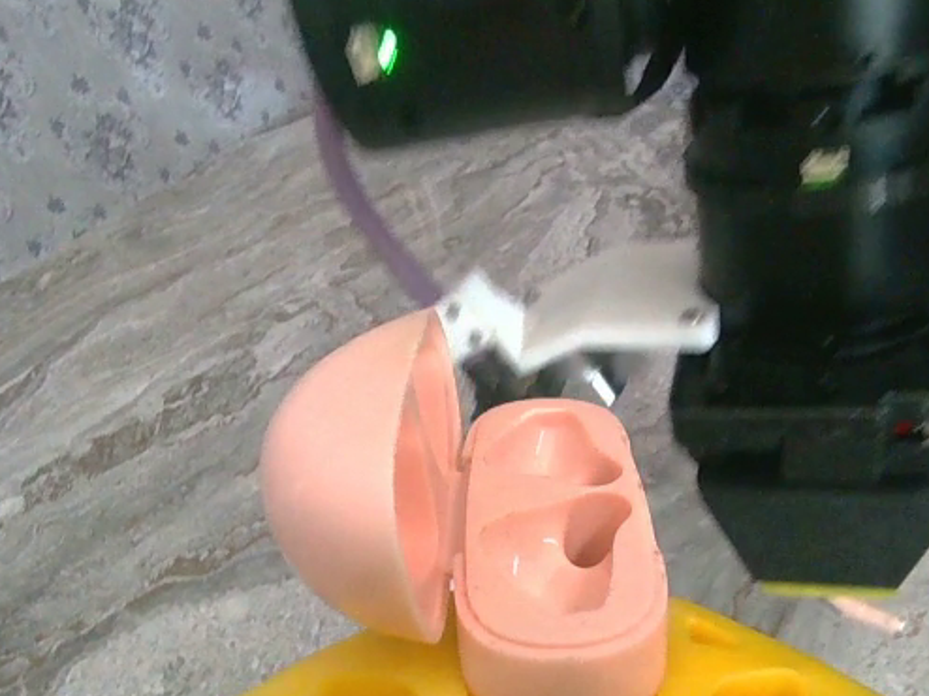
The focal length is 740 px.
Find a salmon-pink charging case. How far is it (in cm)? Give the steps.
Pixel: (525, 525)
Edges: (318, 364), (656, 688)
Size in the image = sqrt((656 - 318)^2 + (688 - 364)^2) = 468 px
Actual size ≈ 4.4 cm
Distance = focal length * actual size / size in the image = 740 * 4.4 / 468 = 7.0 cm
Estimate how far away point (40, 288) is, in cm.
46.7
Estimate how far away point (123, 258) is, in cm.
48.5
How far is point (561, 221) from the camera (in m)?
0.469
